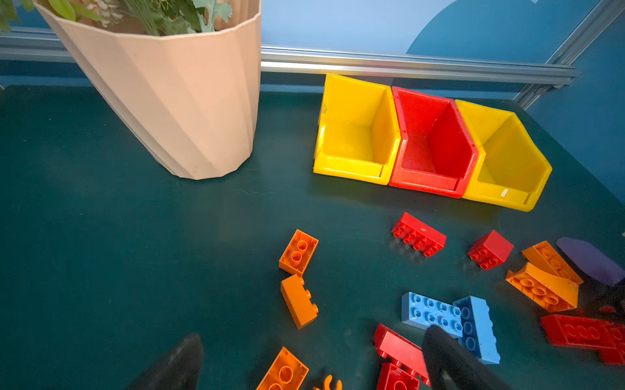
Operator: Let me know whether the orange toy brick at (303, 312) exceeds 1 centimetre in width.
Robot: yes
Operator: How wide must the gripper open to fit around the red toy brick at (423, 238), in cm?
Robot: ~3.6 centimetres
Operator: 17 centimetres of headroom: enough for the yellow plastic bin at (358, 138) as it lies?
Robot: yes
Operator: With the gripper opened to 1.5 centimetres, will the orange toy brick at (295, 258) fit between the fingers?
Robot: no
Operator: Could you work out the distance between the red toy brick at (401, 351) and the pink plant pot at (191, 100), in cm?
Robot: ~31.7 centimetres
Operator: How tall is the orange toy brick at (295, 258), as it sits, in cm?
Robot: ~2.3 centimetres
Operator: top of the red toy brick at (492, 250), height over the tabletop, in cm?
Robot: ~3.3 centimetres
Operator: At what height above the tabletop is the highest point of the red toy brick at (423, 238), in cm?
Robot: ~3.3 centimetres
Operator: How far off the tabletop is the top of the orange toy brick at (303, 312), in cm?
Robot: ~3.1 centimetres
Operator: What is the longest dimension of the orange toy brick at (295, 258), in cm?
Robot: ~5.2 centimetres
